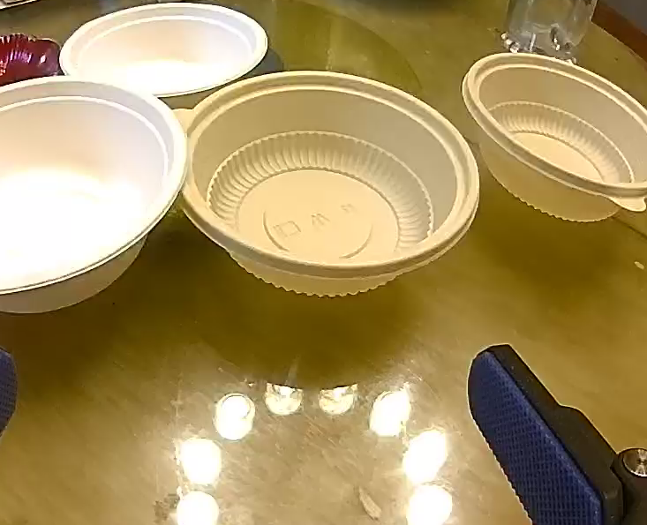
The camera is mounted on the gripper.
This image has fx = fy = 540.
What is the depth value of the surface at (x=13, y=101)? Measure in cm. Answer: approx. 25.3 centimetres
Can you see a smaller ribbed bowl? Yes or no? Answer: yes
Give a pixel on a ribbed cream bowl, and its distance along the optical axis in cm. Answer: (x=333, y=183), 30.6 centimetres
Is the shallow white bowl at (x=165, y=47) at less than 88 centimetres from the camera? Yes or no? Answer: yes
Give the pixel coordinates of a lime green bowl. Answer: I don't see a lime green bowl.
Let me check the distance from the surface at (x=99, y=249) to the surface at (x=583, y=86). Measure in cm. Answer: approx. 34.4 centimetres
